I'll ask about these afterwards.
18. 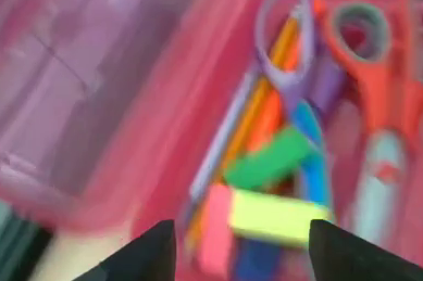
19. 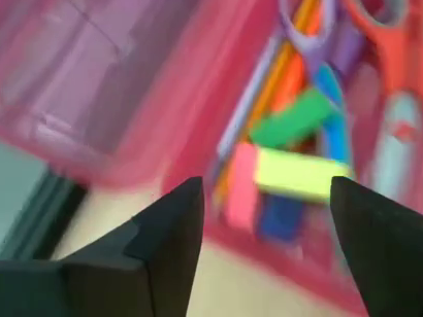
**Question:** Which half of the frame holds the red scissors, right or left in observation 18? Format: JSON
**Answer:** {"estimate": "right"}

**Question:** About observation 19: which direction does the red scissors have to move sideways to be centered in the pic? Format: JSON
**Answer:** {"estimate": "left"}

